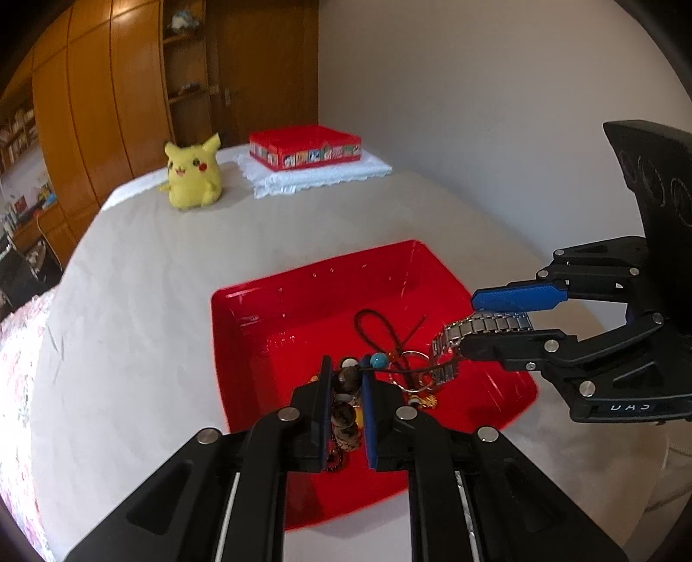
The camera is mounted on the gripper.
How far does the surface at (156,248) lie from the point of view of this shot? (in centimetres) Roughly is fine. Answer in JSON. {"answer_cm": 40}
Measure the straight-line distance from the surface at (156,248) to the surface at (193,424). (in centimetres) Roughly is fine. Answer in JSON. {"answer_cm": 35}
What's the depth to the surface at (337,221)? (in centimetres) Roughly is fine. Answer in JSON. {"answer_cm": 46}
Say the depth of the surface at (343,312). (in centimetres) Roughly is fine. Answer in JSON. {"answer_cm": 32}
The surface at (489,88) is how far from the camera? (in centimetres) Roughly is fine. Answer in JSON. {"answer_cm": 72}
